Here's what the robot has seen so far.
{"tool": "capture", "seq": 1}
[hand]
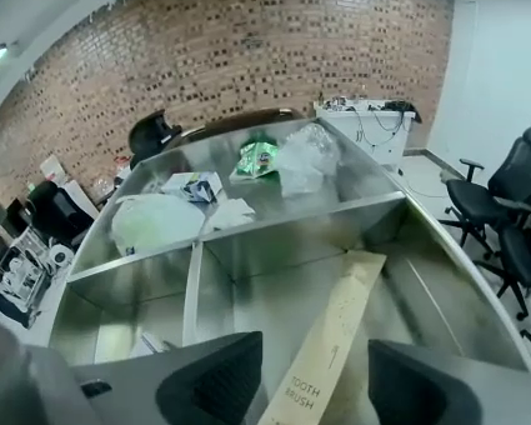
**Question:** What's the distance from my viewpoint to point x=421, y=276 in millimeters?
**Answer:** 146

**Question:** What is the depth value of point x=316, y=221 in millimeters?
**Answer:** 177

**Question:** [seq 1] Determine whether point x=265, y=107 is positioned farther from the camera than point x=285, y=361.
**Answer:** yes

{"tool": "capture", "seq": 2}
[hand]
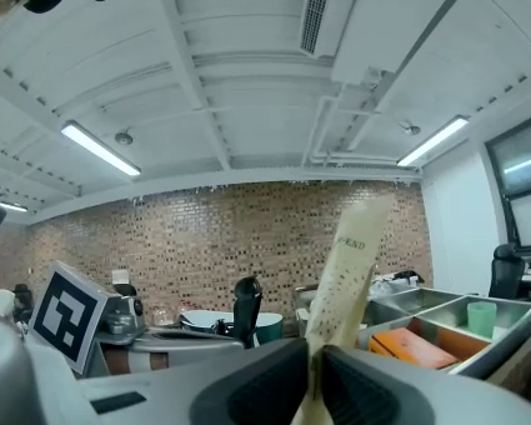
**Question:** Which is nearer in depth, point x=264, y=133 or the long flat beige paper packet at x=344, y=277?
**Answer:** long flat beige paper packet at x=344, y=277

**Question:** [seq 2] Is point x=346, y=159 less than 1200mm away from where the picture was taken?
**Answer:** no

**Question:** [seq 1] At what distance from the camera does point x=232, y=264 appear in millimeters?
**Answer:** 203

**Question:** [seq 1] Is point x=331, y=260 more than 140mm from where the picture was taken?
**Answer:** yes

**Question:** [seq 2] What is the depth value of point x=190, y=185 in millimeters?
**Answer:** 2832

